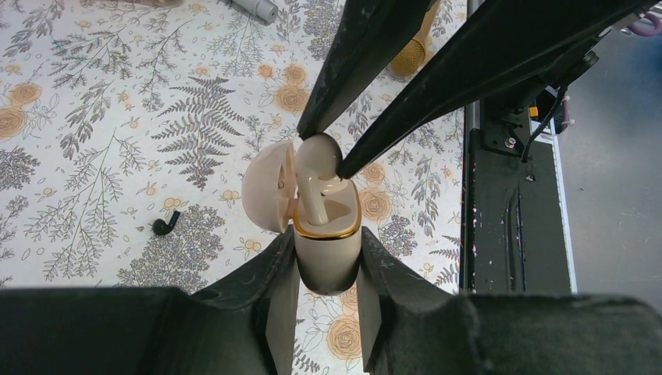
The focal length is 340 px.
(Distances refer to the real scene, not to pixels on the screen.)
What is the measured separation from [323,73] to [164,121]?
360 millimetres

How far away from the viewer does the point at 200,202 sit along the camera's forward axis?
14.09 inches

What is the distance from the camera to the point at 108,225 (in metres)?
0.33

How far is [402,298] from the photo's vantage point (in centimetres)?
7.1

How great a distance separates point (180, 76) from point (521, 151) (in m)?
0.46

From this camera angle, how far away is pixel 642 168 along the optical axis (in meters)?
0.48

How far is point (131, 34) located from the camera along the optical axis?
1.422 feet

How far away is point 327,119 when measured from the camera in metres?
0.10

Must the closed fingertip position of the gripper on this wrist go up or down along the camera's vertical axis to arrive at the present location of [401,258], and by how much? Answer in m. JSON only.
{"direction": "down", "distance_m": 0.055}

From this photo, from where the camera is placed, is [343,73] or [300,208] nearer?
[343,73]

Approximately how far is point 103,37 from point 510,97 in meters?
0.54

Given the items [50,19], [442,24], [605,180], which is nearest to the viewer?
[50,19]

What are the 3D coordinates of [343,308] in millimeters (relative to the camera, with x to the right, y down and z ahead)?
(11, 118, 338)

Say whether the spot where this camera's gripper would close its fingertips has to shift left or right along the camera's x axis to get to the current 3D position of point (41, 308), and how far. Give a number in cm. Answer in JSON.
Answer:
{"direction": "left", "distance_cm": 2.6}

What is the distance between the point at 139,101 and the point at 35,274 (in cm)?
20.8

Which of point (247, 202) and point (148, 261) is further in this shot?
point (148, 261)

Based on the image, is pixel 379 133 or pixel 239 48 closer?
pixel 379 133

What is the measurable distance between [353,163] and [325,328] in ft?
0.88

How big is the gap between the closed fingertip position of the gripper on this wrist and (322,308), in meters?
0.21

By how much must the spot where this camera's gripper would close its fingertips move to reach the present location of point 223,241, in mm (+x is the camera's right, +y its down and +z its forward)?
(-110, 33, 196)

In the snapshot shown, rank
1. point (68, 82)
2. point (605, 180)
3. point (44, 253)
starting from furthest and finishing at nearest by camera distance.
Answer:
point (605, 180), point (68, 82), point (44, 253)

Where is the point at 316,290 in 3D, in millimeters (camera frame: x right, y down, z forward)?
(-5, 33, 111)

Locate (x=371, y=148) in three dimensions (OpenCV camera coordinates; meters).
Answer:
(0.011, -0.012, 0.094)

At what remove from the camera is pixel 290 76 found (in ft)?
1.47

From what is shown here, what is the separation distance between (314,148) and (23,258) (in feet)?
1.17

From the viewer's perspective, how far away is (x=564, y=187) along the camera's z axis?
1.460ft

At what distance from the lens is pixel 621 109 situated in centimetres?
52.7
